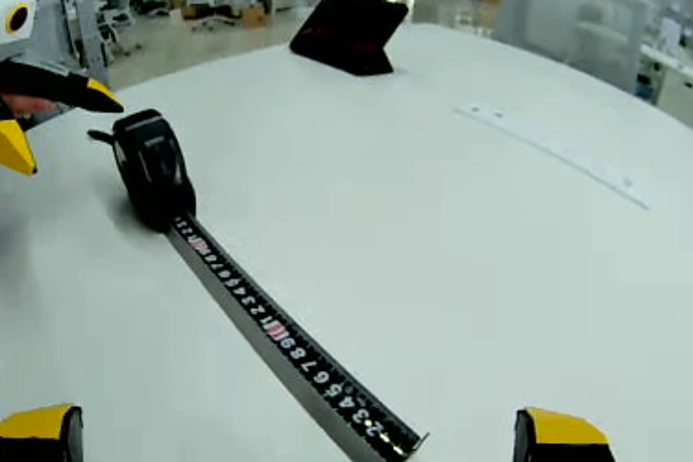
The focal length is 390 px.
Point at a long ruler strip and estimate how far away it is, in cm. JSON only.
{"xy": [374, 437], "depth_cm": 16.3}
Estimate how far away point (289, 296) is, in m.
0.253
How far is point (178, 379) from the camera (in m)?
0.204
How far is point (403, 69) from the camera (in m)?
0.628
